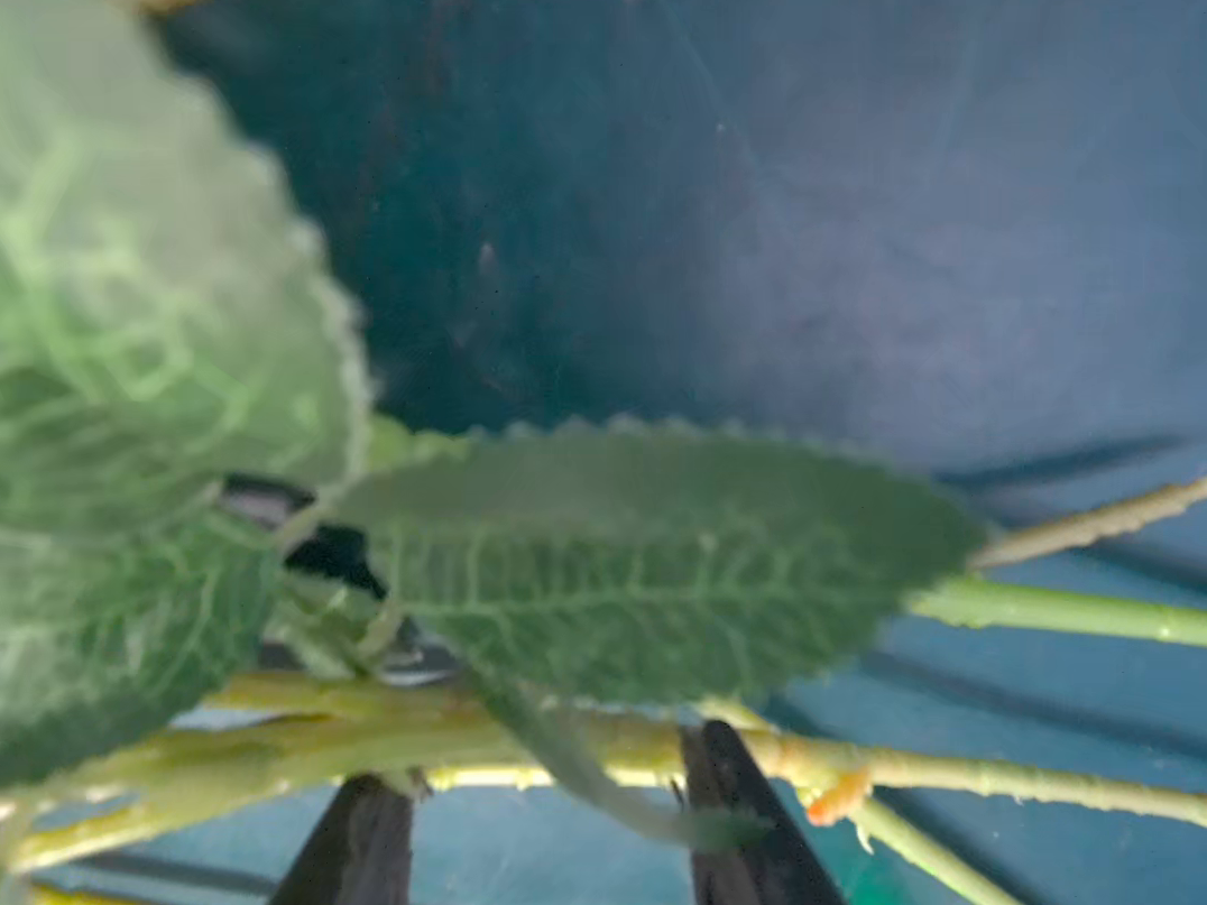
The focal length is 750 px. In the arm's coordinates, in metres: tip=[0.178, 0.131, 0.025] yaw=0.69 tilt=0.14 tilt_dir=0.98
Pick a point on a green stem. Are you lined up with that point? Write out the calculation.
Green stem: pixel (973, 603)
Where the gripper would land: (518, 672)
Gap right in the image ~ 0.069 m
Gap up in the image ~ 0.008 m
Image right, in the arm's axes = (cos(yaw), sin(yaw)) = (cos(0.69), sin(0.69)) = (0.771, 0.637)
Image up, in the arm's axes = (-sin(yaw), cos(yaw)) = (-0.637, 0.771)
Move = gap right * image right + gap up * image up = 0.069 * (0.771, 0.637) + 0.008 * (-0.637, 0.771) = (0.048, 0.050) m
Goal = tip + move = (0.178, 0.131) + (0.048, 0.050) = (0.226, 0.181) m
Length of the move = sqrt(0.048**2 + 0.050**2) = 0.069 m
Lined up (within 0.02 m)? 0.069 >= 0.02, so no
